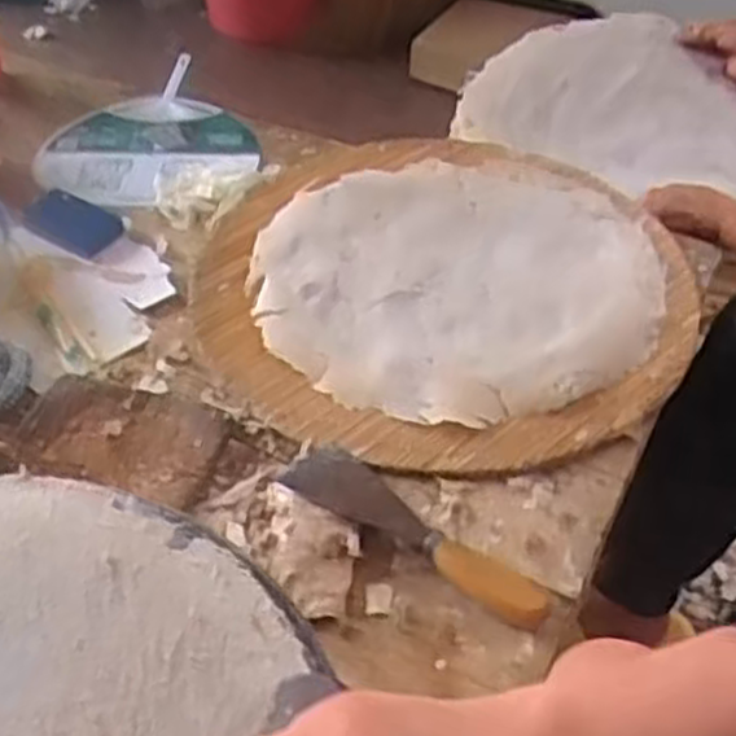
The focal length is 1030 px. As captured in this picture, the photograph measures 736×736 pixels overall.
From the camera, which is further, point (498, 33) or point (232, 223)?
point (498, 33)

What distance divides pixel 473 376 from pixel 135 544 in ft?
1.250

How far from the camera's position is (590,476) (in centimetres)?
79.1

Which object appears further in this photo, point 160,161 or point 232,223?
point 160,161

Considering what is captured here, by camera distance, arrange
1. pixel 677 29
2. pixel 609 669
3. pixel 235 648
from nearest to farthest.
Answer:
pixel 609 669, pixel 235 648, pixel 677 29

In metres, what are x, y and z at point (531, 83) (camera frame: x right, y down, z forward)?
(0.200, -0.347, 1.253)

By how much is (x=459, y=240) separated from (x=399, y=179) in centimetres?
13.3

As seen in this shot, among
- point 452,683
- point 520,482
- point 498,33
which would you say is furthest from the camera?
point 498,33

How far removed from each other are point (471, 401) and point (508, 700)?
447mm

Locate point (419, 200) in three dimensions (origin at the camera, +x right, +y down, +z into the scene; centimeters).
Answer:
(5.0, -16.6, 101.5)

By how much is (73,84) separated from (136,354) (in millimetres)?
521

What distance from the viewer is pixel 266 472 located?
786mm

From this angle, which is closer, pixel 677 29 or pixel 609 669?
pixel 609 669

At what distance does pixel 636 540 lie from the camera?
1.036 metres

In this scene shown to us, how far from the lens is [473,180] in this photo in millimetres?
1060

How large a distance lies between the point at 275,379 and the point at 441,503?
7.12 inches

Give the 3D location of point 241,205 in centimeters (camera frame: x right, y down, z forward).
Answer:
(-12.9, -16.7, 104.6)

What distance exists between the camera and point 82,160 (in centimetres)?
111.7

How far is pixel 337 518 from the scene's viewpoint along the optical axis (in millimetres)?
722

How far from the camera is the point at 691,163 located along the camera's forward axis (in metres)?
1.326

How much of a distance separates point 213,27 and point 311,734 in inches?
95.39

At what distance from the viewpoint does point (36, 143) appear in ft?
3.767

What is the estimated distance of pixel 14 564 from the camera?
1.718 ft
